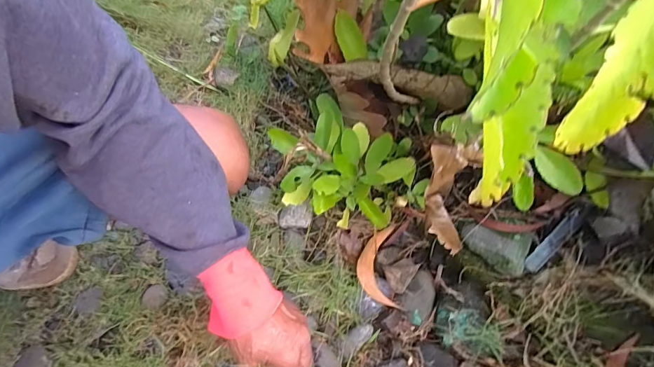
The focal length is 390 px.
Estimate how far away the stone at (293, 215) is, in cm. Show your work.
Opposite edges: (277, 215), (312, 215)
Actual span: about 5.6 cm
Apparent span = 312 - 277 = 35 px
Distance = focal length * actual span / apparent span = 390 * 5.6 / 35 = 62.4 cm
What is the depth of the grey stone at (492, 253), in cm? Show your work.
Opposite edges: (460, 233), (530, 248)
Actual span: about 9.3 cm
Apparent span = sqrt((530 - 460)^2 + (248 - 233)^2) = 72 px
Distance = focal length * actual span / apparent span = 390 * 9.3 / 72 = 50.4 cm
